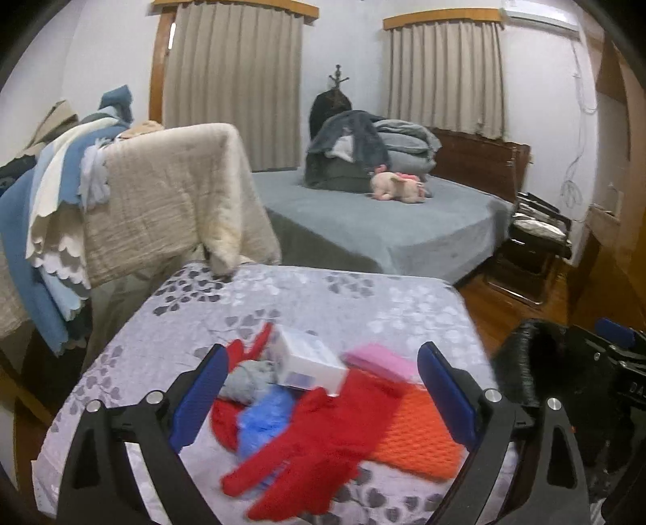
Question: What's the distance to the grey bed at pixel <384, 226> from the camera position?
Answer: 82.6cm

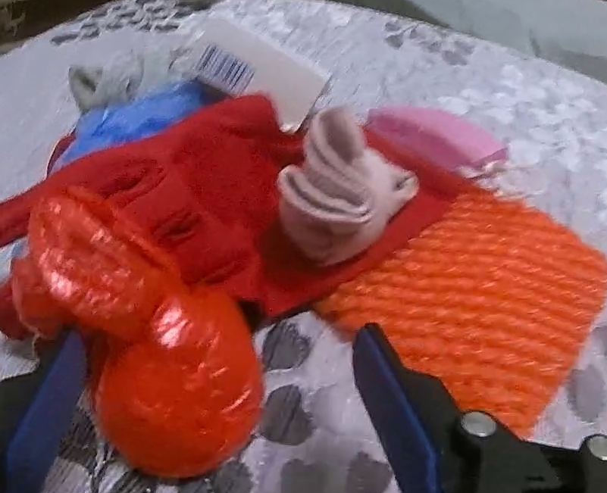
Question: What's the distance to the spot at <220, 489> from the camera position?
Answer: 12.8cm

